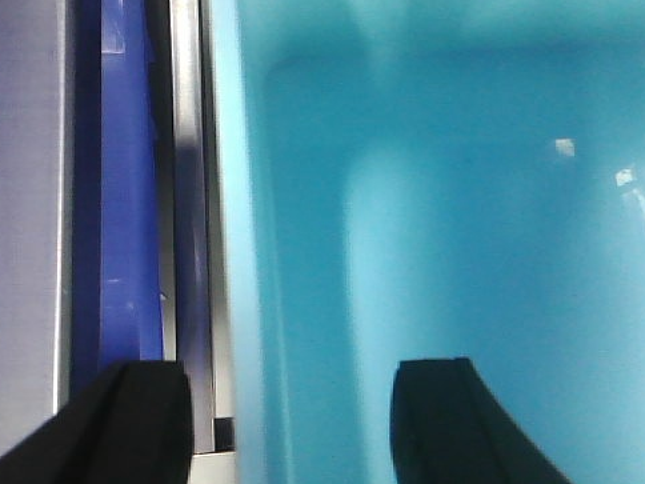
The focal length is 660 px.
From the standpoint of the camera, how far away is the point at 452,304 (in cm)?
20.7

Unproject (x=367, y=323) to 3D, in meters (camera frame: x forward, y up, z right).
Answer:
(0.212, -0.026, 0.014)

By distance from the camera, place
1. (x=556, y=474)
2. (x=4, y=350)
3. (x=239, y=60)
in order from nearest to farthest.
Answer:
(x=556, y=474) → (x=239, y=60) → (x=4, y=350)

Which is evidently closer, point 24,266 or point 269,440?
point 269,440

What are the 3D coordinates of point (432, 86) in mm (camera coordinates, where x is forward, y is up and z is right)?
(217, 51, 36)

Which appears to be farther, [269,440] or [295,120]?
[295,120]

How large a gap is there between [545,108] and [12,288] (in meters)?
0.170

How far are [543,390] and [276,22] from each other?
13.8cm

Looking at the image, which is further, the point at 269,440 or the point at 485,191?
the point at 485,191

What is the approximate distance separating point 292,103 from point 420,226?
5.9 centimetres

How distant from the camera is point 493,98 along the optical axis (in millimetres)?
216

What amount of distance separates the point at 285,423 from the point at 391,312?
5.1 cm

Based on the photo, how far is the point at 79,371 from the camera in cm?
18.9

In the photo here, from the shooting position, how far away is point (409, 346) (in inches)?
8.23

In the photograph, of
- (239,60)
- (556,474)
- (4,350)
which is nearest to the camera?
(556,474)

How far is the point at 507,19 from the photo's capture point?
0.705 ft

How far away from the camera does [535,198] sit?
209 millimetres

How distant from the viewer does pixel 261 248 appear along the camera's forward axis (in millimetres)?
215

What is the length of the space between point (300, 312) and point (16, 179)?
95 millimetres

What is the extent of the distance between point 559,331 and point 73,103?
0.530 ft

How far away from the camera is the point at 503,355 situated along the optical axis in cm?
20.6

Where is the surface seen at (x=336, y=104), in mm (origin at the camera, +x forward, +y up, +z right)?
(217, 45, 4)

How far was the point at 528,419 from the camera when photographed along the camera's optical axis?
0.672ft
